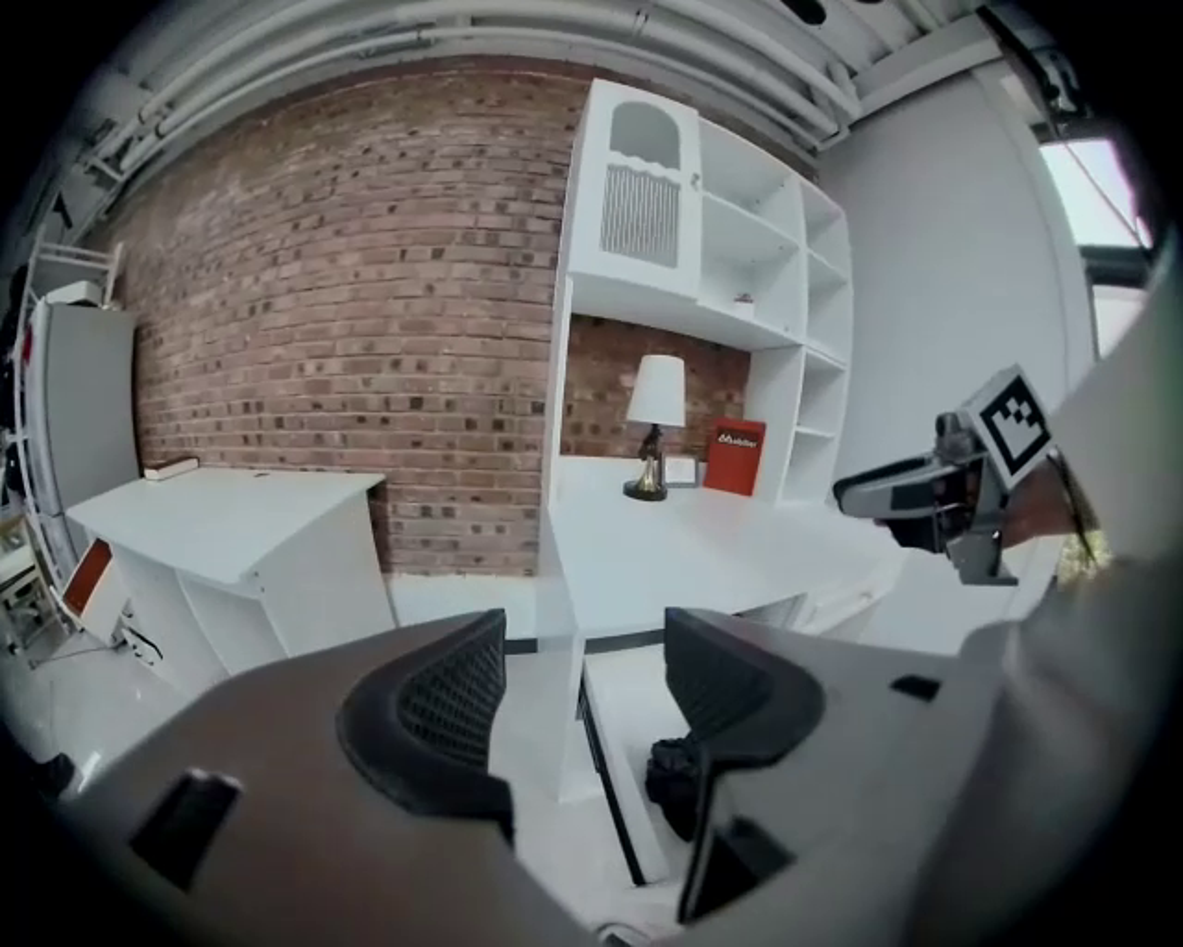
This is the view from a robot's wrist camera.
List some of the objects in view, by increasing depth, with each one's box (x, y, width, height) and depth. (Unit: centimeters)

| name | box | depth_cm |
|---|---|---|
| white side desk | [540, 459, 364, 423] | 42.6 |
| white table lamp | [623, 355, 63, 146] | 66.9 |
| red book | [702, 418, 63, 78] | 86.8 |
| small white picture frame | [665, 455, 34, 33] | 91.2 |

